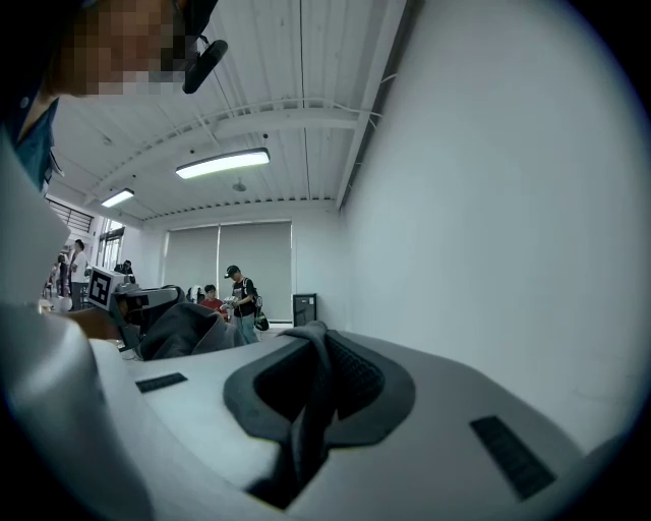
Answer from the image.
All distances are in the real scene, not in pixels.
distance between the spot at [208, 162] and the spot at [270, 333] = 281 cm
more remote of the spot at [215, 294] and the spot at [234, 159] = the spot at [215, 294]
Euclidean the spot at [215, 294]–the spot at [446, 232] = 336 cm
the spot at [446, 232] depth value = 62 cm
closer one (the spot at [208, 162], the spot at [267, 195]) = the spot at [208, 162]
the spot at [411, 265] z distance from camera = 91 cm
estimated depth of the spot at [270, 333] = 259 cm
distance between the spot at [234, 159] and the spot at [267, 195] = 148 cm
